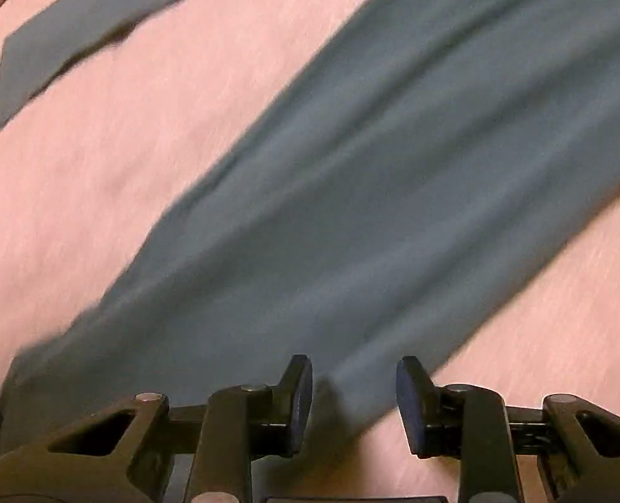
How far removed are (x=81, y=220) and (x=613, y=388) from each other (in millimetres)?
318

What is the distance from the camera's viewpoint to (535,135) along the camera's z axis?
181 millimetres

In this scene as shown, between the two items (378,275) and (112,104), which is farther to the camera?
(112,104)

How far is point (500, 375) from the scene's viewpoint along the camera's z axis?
0.171 m

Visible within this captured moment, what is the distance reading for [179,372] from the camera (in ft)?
0.588

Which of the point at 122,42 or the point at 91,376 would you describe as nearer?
the point at 91,376

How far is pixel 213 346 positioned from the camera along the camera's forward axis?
0.178 metres

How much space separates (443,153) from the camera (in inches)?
7.48

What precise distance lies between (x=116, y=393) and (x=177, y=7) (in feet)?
0.990

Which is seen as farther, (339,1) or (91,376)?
(339,1)

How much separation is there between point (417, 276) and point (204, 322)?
85mm

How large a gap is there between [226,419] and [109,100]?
314mm

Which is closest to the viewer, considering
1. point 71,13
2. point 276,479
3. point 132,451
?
point 132,451

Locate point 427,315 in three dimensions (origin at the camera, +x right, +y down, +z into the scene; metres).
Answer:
(0.045, 0.025, 0.177)

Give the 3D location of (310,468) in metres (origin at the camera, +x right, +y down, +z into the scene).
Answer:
(-0.001, 0.088, 0.176)

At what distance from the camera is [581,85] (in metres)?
0.178

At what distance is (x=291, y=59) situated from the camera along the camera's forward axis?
0.266 m

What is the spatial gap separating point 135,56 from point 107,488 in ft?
1.145

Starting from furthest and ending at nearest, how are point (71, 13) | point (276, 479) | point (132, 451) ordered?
point (71, 13) > point (276, 479) > point (132, 451)

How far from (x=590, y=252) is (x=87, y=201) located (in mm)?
299

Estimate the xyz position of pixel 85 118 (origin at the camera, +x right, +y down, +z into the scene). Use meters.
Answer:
(-0.178, -0.103, 0.329)

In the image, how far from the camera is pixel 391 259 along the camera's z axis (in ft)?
0.583

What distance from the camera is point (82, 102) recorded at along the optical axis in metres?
0.340
